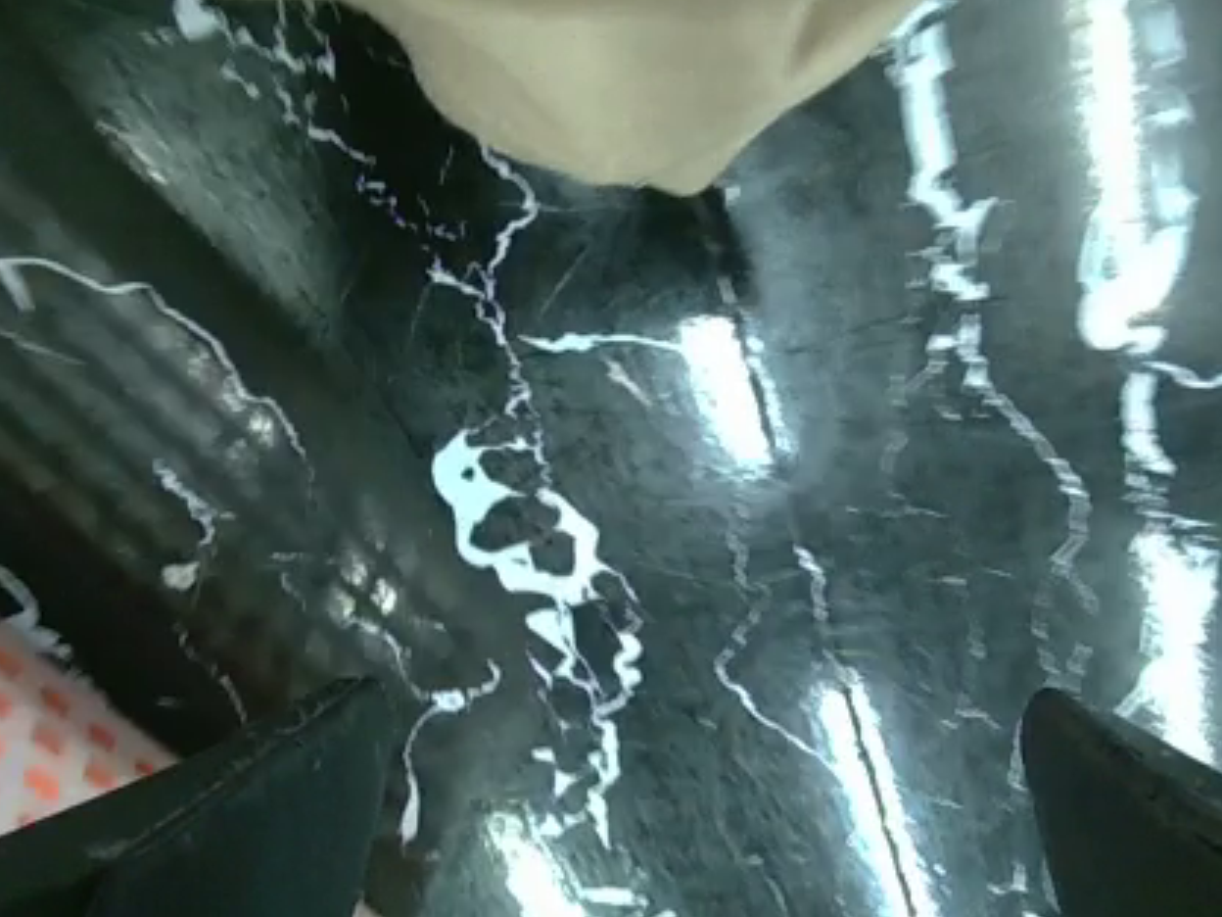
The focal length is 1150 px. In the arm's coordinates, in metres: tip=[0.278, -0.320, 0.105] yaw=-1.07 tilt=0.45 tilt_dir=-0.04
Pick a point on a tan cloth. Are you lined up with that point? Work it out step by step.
Tan cloth: pixel (615, 10)
Going straight down, the gripper lands at: (608, 469)
Gap right in the picture: about -0.002 m
Gap up in the picture: about 0.081 m
Picture right, in the arm's axes = (cos(yaw), sin(yaw)) = (cos(-1.07), sin(-1.07)) = (0.480, -0.877)
Picture up, in the arm's axes = (-sin(yaw), cos(yaw)) = (0.877, 0.480)
Move = gap right * picture right + gap up * picture up = -0.002 * (0.480, -0.877) + 0.081 * (0.877, 0.480) = (0.070, 0.041) m
New position = tip + move = (0.278, -0.320) + (0.070, 0.041) = (0.348, -0.279) m
Distance to move = sqrt(0.070^2 + 0.041^2) = 0.081 m
Lined up (within 0.02 m)? 0.081 >= 0.02, so no
